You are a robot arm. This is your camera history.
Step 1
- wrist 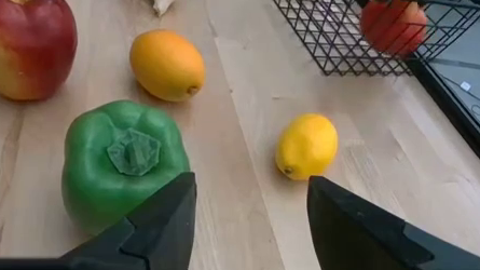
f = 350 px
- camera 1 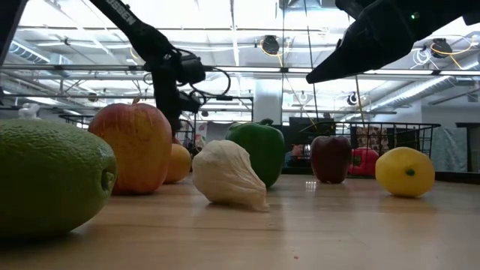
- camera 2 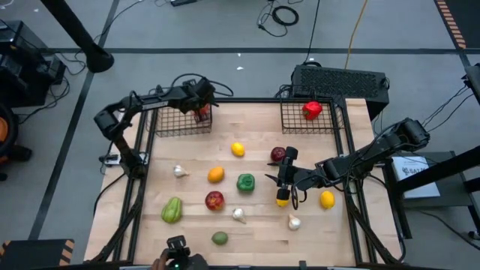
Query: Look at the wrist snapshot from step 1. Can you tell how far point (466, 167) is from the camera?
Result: Around 41.2 cm.
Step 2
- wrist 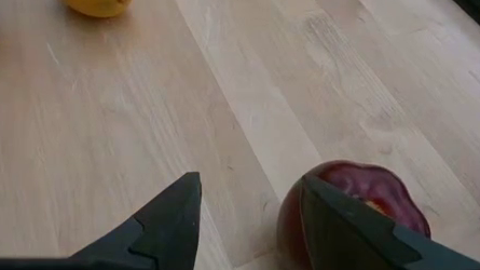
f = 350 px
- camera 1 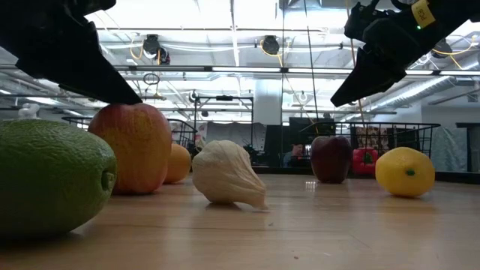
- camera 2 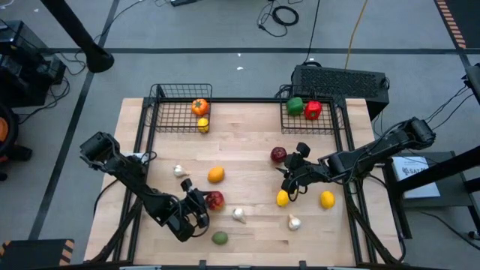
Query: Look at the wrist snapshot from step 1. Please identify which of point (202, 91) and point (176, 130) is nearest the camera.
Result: Point (176, 130) sits closer.
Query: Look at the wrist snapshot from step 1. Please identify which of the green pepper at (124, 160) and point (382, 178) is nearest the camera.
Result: Pretty sure it's the green pepper at (124, 160).
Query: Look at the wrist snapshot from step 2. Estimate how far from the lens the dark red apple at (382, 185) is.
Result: It's about 17.4 cm away.
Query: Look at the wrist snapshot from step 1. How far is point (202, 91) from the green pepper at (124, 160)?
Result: About 17.5 cm.
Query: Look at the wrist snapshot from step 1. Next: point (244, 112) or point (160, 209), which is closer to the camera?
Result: Point (160, 209), I think.
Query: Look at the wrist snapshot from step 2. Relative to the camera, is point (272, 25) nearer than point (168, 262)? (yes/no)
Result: no
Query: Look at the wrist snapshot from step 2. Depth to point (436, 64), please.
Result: I'd estimate 33.9 cm.
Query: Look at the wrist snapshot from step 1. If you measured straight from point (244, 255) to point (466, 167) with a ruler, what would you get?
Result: Somewhere around 30.3 cm.
